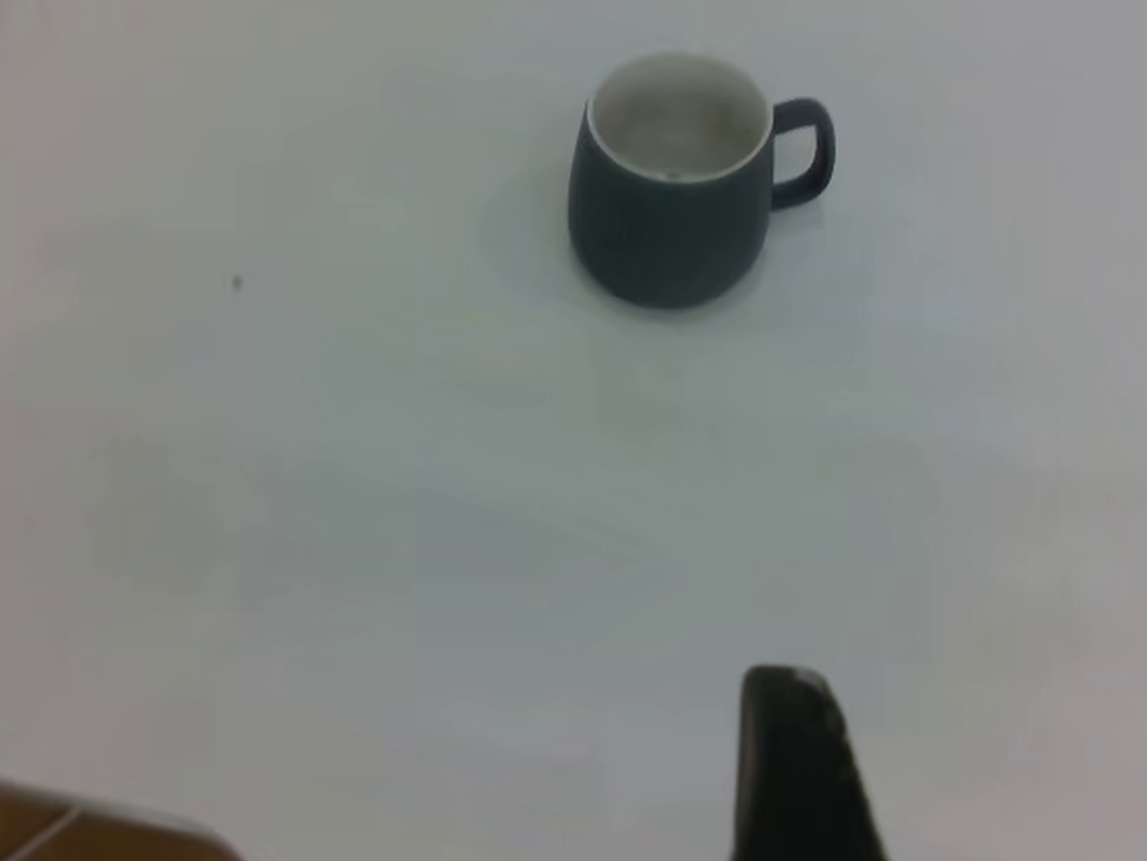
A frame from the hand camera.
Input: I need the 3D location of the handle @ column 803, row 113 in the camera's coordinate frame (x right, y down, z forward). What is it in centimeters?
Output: (12.4, -13.8, 59.9)
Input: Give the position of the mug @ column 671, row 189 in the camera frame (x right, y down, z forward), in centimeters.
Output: (5.4, -8.9, 51.5)
